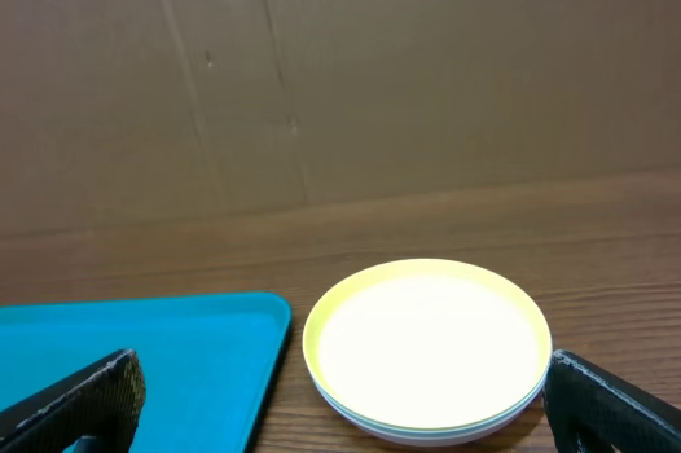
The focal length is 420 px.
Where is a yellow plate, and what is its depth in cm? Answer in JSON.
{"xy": [427, 347], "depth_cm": 32.8}
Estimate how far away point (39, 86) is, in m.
0.63
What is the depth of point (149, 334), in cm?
42.1
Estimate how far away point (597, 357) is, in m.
0.30
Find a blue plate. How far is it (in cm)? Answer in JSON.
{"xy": [206, 341], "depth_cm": 39.6}
